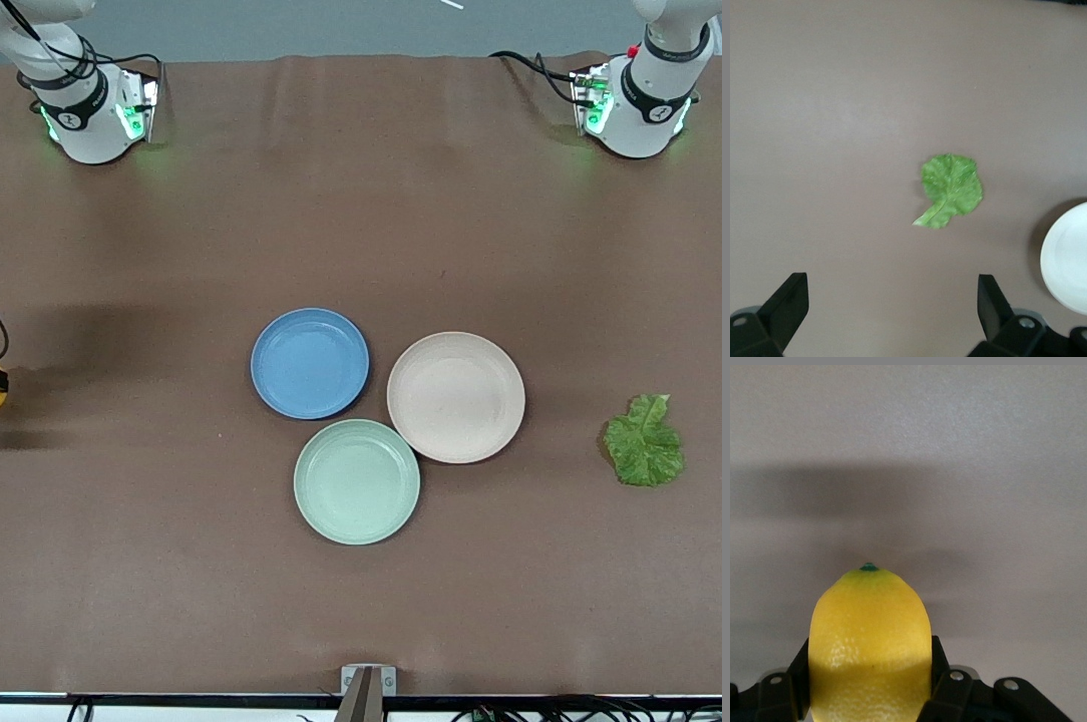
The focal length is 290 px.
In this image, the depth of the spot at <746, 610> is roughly 6.9 inches.
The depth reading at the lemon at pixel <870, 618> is 4.8 inches.
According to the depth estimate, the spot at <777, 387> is 5.6 inches from the camera.
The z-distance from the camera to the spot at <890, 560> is 6.7 inches.
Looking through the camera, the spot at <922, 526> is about 6.5 inches away.
